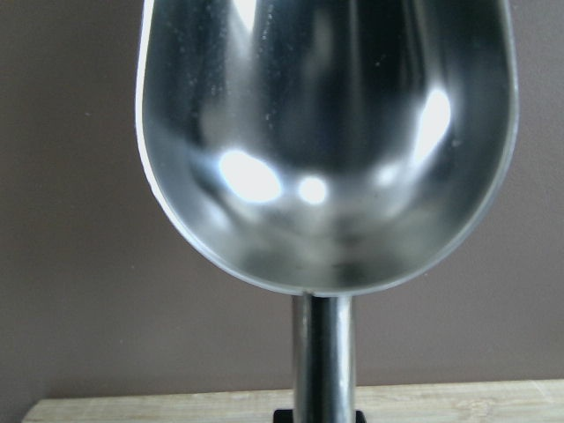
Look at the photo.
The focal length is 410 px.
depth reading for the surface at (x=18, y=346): 0.220 m
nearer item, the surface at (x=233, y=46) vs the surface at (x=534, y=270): The surface at (x=233, y=46)
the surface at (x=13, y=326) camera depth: 0.217 m
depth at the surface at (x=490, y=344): 0.205 m
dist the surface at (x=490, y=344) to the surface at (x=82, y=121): 0.224 m
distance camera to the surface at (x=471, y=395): 0.207 m
